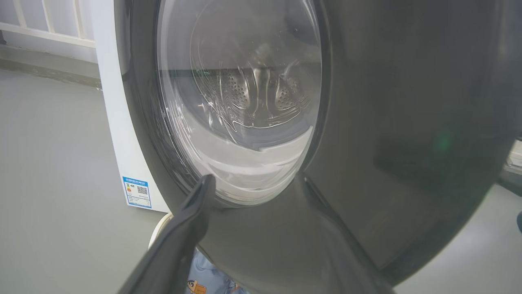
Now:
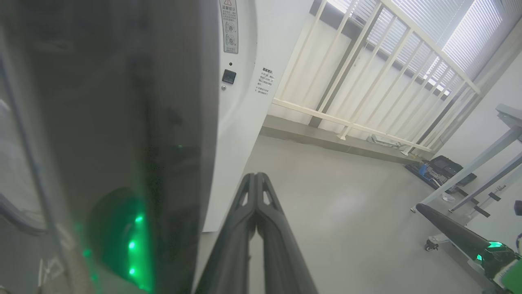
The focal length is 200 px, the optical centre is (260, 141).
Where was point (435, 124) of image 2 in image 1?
out of view
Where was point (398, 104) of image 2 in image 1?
out of view
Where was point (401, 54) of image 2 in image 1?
out of view
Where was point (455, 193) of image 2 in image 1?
out of view
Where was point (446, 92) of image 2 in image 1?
out of view
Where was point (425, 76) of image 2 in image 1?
out of view
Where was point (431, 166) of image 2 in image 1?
out of view
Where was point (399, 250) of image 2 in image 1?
out of view
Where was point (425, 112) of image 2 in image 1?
out of view
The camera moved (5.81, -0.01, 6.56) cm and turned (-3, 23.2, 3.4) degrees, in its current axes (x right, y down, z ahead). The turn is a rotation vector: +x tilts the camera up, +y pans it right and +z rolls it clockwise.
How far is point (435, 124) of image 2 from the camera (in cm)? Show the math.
In image 1: out of view, so can't triangulate
Depth by eye ≈ 164.6 cm
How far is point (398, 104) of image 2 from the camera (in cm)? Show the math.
In image 1: out of view, so can't triangulate
Depth by eye ≈ 145.3 cm
